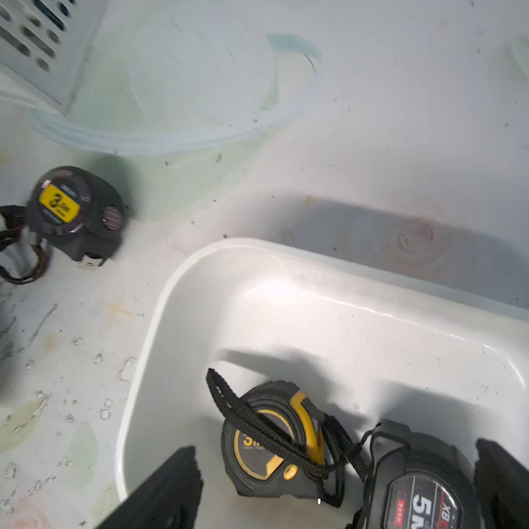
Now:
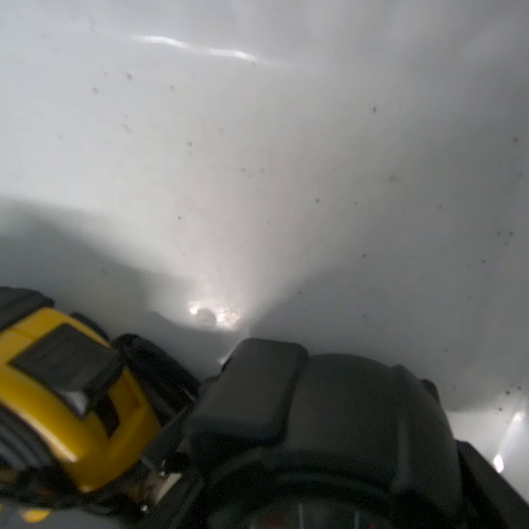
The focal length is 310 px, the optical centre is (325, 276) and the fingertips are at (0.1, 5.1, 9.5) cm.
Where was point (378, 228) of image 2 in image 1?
[433, 377]
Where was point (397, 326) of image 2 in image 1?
[442, 424]
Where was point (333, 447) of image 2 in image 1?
[429, 451]
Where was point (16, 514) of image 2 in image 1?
[283, 470]
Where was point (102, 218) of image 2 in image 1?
[325, 359]
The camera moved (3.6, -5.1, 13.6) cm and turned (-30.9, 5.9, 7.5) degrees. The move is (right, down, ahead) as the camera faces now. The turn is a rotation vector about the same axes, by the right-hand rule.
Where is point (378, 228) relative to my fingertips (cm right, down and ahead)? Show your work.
Same point in image 1: (433, 377)
Lens distortion: small, but non-square pixels can throw off triangulation
Estimated depth ≈ 8.3 cm
Right of the camera = (x - centre x) · depth / focal length = (378 - 325) · 8.3 / 310 = 1.4 cm
Down from the camera = (y - centre y) · depth / focal length = (228 - 276) · 8.3 / 310 = -1.3 cm
From the fingertips = (right, down, depth) - fingertips = (1.4, -1.3, 8.3) - (0.1, 5.1, 9.5) = (1.3, -6.4, -1.2) cm
Between the fingers? no
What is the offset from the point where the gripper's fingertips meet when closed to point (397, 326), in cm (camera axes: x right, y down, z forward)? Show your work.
Same point in image 1: (442, 424)
Lens distortion: small, but non-square pixels can throw off triangulation
Estimated depth ≈ 9.6 cm
Right of the camera = (x - centre x) · depth / focal length = (397 - 325) · 9.6 / 310 = 2.2 cm
Down from the camera = (y - centre y) · depth / focal length = (326 - 276) · 9.6 / 310 = 1.5 cm
From the fingertips = (right, down, depth) - fingertips = (2.2, 1.5, 9.6) - (0.1, 5.1, 9.5) = (2.1, -3.6, 0.1) cm
Between the fingers? no
